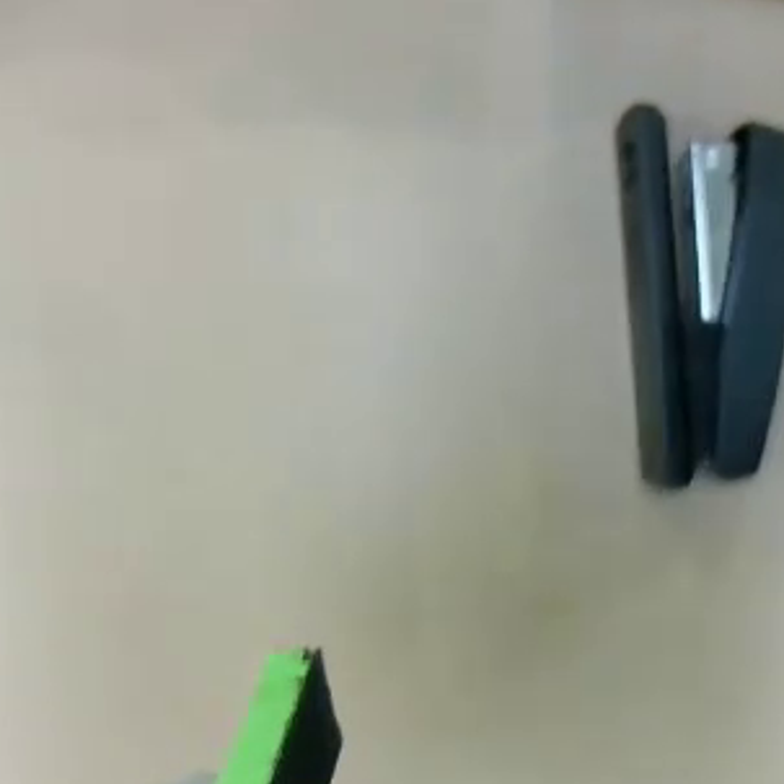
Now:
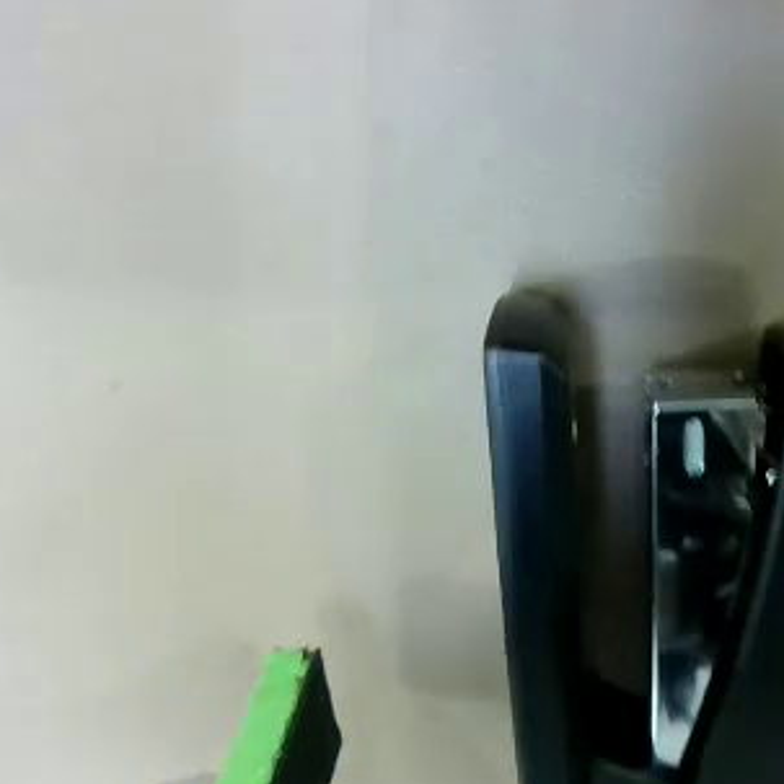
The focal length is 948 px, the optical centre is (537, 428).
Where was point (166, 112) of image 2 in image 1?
[450, 57]
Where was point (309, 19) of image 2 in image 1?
[522, 23]
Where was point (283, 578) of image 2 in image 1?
[493, 284]
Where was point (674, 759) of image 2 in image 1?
[712, 323]
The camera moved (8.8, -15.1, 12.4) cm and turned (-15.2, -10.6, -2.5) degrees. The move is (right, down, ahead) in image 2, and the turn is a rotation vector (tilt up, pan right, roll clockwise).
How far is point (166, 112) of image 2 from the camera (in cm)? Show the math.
Match in image 1: (450, 57)
Lens distortion: too large to triangulate
Depth ≈ 13.5 cm
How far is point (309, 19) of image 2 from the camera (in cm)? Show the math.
Match in image 1: (522, 23)
Lens distortion: too large to triangulate
Depth ≈ 12.8 cm
